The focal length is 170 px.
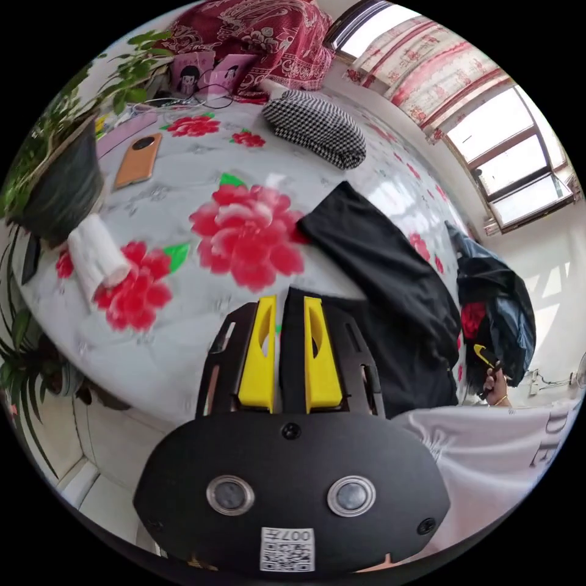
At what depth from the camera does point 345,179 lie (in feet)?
1.32

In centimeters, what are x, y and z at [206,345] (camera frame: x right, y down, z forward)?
(-11.6, 6.2, 20.4)

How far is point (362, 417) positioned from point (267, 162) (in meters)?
0.44

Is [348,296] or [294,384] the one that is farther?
[348,296]

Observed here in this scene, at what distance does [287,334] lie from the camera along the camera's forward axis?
0.25 meters

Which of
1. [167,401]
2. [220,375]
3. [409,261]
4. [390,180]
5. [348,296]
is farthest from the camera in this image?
[390,180]

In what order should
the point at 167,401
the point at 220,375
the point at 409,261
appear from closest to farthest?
the point at 220,375 < the point at 167,401 < the point at 409,261

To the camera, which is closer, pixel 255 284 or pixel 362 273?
pixel 255 284

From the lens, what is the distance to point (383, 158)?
602 millimetres

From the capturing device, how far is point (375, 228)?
388mm

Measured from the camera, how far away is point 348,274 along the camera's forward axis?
32.1cm

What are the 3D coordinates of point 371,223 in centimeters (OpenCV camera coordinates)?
(19.4, -18.9, 38.7)

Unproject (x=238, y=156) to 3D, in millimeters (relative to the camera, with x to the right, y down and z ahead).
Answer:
(-120, -304, 284)

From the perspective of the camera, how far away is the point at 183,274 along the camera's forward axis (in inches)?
8.35

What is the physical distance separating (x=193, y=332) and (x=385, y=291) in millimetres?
347

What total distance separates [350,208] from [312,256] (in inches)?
7.58

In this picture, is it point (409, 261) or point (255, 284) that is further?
point (409, 261)

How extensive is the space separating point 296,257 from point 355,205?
0.24 meters

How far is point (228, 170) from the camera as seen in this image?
0.27 metres

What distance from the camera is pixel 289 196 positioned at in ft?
1.00

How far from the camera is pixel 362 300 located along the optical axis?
0.32m

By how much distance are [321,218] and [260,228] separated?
0.13 m

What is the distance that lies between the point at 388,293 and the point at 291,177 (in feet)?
1.05
